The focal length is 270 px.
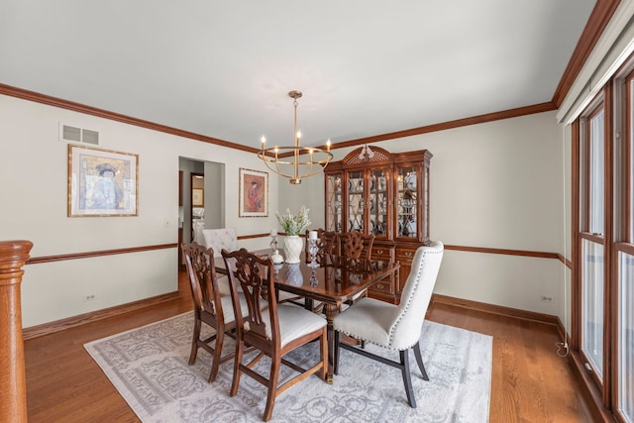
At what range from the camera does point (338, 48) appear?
1945 mm

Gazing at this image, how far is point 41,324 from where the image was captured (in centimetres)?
280

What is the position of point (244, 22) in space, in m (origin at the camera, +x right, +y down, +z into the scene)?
(-0.45, -1.17, 1.69)

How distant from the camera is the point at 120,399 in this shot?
6.13 ft

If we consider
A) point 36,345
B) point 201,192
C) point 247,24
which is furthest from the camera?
point 201,192

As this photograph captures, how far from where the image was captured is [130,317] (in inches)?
128

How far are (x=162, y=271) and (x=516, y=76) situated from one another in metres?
4.60

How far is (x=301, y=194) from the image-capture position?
5.16 meters

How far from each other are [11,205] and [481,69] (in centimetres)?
448

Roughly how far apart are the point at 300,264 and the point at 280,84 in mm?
1684

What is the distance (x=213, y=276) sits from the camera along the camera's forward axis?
1975 mm

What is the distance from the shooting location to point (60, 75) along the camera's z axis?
2.36 metres

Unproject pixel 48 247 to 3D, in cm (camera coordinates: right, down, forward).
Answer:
(-280, 37, 285)

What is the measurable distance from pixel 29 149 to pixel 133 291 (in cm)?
189

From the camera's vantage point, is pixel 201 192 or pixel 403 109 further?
pixel 201 192

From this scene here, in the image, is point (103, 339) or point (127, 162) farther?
point (127, 162)

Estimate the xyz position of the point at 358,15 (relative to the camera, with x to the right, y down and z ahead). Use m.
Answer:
(0.24, -1.16, 1.62)

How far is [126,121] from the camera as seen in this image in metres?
3.38

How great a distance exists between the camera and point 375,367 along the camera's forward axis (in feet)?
7.34

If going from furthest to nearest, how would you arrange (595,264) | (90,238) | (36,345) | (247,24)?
(90,238) → (36,345) → (595,264) → (247,24)

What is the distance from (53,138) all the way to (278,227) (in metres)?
3.54

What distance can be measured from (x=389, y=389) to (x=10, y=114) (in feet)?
13.6

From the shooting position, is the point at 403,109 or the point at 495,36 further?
the point at 403,109
